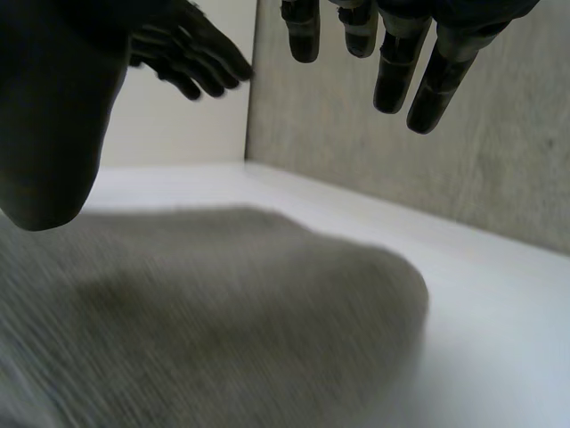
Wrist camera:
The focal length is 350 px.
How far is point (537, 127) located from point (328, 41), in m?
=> Around 0.432 m, point to point.
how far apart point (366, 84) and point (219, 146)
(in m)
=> I get 0.397 m.
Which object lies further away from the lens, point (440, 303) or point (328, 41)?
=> It's point (328, 41).
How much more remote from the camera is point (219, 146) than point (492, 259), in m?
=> Something like 0.428 m.
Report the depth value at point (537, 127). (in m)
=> Looks like 0.504 m.
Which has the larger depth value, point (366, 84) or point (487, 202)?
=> That would be point (366, 84).
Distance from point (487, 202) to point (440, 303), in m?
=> Estimated: 0.283 m.
